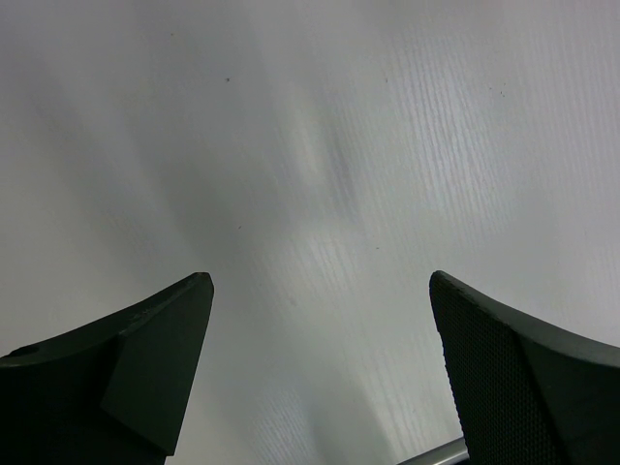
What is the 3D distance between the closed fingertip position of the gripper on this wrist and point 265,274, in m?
0.09

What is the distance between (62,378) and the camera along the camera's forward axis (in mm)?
66

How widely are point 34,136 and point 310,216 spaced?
0.15 metres

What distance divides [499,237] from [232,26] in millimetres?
203

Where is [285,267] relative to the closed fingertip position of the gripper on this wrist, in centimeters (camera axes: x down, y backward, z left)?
(0.2, -8.3, 1.9)

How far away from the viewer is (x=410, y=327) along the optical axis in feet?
0.84

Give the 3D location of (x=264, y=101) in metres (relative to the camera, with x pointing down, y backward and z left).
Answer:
(-0.071, -0.203, 0.027)

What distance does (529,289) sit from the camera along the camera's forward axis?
262 millimetres

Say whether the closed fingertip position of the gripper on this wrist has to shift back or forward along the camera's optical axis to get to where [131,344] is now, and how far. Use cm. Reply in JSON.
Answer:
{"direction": "back", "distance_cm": 6.1}

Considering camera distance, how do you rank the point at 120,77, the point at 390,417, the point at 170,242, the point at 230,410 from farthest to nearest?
the point at 390,417 → the point at 230,410 → the point at 170,242 → the point at 120,77

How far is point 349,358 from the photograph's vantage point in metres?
0.26

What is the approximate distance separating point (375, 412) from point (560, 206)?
191 millimetres

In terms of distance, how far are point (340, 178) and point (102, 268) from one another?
14.7cm

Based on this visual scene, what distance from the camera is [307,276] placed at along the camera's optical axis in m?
0.24

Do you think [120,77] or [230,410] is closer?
[120,77]

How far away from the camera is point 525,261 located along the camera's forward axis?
10.04 inches

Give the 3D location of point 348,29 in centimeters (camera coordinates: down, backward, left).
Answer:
(-10.7, -19.8, -1.8)

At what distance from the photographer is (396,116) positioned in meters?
0.21

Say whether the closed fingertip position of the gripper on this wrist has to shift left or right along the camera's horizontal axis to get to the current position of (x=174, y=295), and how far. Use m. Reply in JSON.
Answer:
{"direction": "left", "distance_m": 0.044}

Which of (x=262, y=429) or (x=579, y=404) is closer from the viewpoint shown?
(x=579, y=404)

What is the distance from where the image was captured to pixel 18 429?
0.197 ft

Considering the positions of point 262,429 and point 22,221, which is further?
point 262,429

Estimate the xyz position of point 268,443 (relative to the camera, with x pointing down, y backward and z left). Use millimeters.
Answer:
(150, -269, 33)

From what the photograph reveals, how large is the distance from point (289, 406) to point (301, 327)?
0.203 ft

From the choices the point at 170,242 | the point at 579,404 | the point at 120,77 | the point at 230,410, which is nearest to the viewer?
the point at 579,404

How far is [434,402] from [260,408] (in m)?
0.13

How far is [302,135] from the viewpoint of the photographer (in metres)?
0.21
